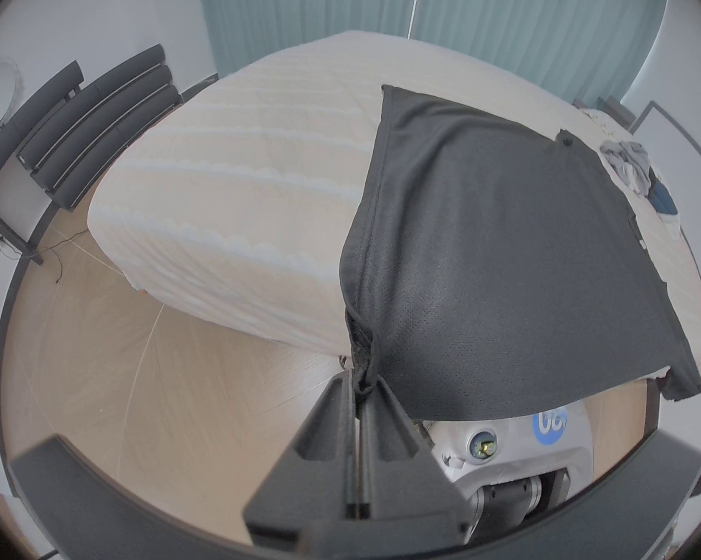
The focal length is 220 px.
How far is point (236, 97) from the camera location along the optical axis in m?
0.269

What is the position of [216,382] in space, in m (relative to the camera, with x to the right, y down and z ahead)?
(-0.352, 0.274, 0.490)

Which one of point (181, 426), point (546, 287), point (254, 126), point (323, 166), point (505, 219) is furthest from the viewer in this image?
point (181, 426)

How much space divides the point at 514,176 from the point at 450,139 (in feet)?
0.301

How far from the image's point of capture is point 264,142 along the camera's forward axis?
211 millimetres

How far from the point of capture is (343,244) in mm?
166

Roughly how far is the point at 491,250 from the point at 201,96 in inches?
20.51

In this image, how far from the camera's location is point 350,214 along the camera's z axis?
0.572ft

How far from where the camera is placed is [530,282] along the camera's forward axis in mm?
140

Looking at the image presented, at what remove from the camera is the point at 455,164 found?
0.201 metres

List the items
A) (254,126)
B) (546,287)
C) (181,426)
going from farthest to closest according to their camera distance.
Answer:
(181,426) → (254,126) → (546,287)

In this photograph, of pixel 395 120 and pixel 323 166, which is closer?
pixel 323 166

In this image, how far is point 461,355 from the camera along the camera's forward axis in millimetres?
132

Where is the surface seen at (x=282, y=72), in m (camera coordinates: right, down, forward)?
(-0.149, -0.435, 0.328)

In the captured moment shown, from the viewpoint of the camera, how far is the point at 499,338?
135mm

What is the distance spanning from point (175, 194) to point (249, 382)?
18.86 inches

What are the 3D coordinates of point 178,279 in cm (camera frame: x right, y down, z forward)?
(-21.8, 0.2, 23.2)

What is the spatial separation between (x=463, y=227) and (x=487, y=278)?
47mm

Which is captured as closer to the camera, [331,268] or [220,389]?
[331,268]

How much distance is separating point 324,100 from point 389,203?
239 mm

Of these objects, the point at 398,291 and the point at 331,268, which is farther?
the point at 331,268

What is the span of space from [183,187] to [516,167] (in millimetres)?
390

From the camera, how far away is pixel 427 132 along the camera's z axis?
0.227m
